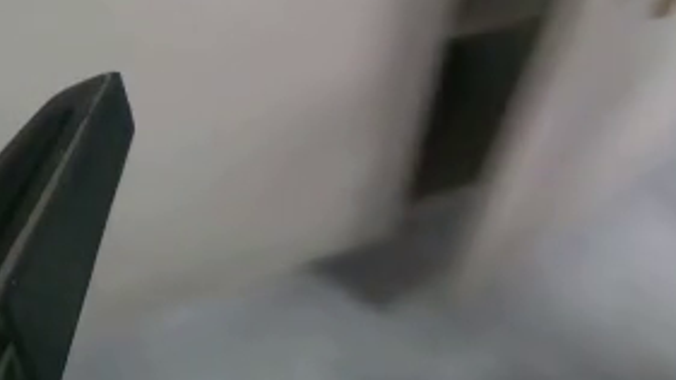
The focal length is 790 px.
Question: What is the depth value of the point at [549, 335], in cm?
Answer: 94.9 cm

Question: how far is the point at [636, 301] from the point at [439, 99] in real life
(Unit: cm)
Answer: 47.1 cm

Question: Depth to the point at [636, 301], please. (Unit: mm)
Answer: 980 mm

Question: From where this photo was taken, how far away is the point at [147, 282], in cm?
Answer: 75.9 cm

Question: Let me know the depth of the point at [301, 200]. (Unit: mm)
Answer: 737 mm

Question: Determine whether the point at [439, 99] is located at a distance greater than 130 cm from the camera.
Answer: no

